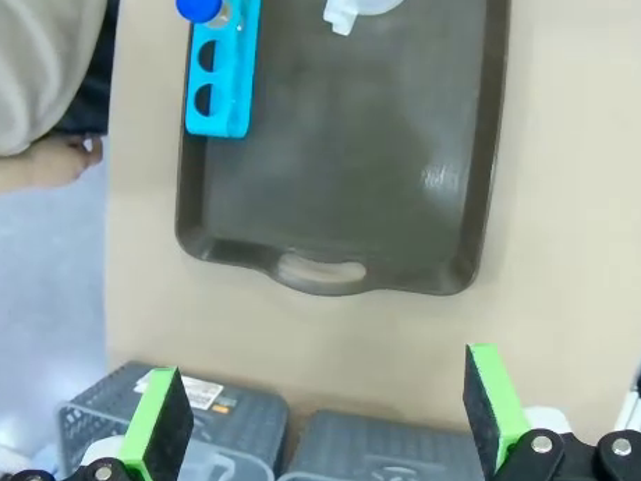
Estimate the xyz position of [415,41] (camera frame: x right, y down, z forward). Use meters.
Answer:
(0.089, -0.180, 0.431)

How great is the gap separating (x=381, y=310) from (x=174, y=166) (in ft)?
0.821

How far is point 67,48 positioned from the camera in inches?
18.94

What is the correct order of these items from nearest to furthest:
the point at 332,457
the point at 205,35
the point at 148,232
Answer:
the point at 205,35
the point at 332,457
the point at 148,232

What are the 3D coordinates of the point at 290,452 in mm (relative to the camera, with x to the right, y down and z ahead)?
(-30, 238, 535)

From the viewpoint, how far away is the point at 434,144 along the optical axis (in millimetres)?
449

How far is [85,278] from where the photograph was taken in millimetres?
1533

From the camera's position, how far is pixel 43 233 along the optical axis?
1.519m

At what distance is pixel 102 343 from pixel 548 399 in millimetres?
1475

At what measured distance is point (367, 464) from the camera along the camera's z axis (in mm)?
428

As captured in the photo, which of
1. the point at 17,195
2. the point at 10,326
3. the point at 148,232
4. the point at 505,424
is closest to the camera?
the point at 505,424

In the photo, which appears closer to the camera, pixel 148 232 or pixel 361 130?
pixel 361 130

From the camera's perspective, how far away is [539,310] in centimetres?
47.4

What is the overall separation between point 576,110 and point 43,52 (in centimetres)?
53.7

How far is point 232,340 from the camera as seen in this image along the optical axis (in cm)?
52.2

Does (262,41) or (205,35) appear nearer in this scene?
(205,35)

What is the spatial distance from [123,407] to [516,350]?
392mm

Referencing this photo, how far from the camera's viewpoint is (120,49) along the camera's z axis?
0.471 meters

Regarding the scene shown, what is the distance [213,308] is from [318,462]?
0.632 feet

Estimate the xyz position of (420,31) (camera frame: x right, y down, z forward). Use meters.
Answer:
(0.093, -0.188, 0.428)

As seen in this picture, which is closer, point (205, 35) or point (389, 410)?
point (205, 35)

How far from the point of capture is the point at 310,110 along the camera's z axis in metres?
0.456

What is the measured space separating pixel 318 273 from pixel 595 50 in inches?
13.82
